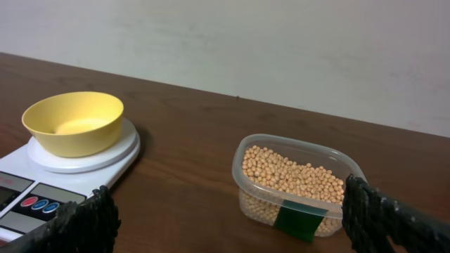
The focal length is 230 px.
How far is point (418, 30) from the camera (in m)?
0.462
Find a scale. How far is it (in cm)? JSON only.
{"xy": [46, 180], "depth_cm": 27.9}
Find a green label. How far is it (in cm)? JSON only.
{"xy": [299, 223], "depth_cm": 25.7}
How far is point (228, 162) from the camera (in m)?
0.383
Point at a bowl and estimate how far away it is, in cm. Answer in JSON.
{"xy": [72, 121], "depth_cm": 34.2}
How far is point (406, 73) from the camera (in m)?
0.504
